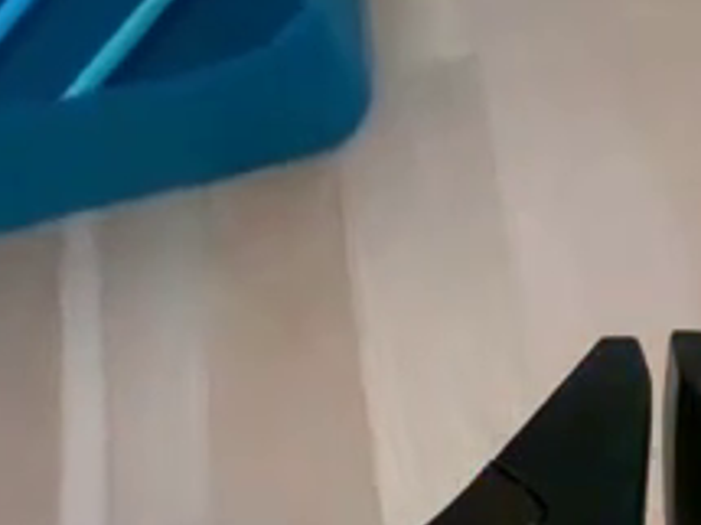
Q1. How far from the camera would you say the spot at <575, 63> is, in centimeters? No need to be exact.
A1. 31 centimeters.

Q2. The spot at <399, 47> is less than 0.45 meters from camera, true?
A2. Yes.

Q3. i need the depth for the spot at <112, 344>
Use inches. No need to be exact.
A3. 13 inches.

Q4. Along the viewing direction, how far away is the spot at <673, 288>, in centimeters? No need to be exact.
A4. 28 centimeters.

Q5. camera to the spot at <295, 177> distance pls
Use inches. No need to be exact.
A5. 13 inches.

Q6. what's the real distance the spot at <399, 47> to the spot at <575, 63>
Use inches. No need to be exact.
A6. 2 inches.

